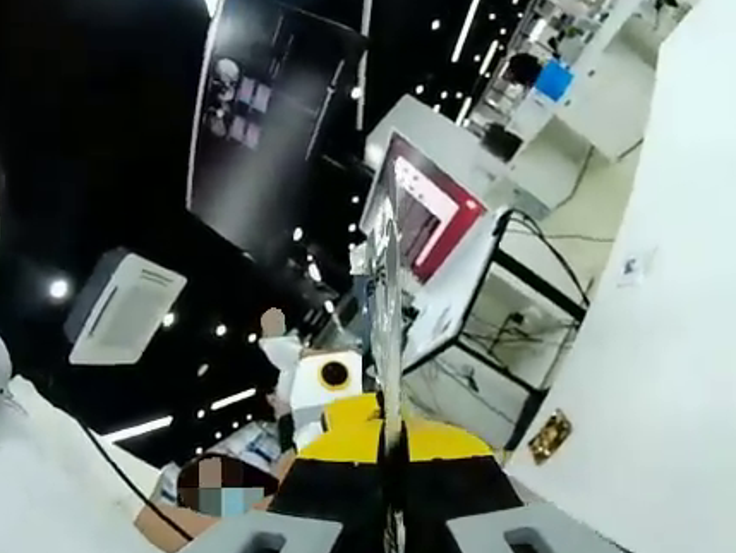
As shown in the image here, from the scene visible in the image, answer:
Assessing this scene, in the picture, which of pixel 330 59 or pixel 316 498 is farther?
pixel 330 59

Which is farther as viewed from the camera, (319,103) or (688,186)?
(319,103)

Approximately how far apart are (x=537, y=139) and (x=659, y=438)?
379.2 centimetres

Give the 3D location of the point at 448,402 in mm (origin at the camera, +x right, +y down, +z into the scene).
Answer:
(412, 661, 1783)

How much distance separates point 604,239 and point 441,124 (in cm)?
333.6

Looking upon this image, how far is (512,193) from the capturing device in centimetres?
415.0

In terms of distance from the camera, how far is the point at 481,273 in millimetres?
508

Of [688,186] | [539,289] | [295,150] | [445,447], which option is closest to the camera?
[445,447]

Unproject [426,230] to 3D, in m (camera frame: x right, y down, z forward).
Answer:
(0.119, -0.094, 0.736)

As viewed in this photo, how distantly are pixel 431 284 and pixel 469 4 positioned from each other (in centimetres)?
543.1

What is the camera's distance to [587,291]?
1.99 meters

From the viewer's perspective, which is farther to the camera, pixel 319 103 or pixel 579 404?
pixel 319 103

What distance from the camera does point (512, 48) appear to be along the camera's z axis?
480.8 centimetres

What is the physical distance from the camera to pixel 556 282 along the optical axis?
6.415 feet

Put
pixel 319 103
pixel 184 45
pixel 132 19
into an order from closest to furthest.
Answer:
1. pixel 319 103
2. pixel 132 19
3. pixel 184 45

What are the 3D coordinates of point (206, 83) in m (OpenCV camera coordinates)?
(-0.360, -0.414, 0.656)

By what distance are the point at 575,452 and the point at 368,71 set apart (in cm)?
450.2

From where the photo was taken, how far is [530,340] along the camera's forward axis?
7.157 feet

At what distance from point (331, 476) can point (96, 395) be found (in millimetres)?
4270

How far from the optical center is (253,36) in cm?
55.6

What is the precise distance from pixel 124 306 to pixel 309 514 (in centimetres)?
278.3

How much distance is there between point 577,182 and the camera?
3314mm

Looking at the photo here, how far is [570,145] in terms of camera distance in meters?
3.31
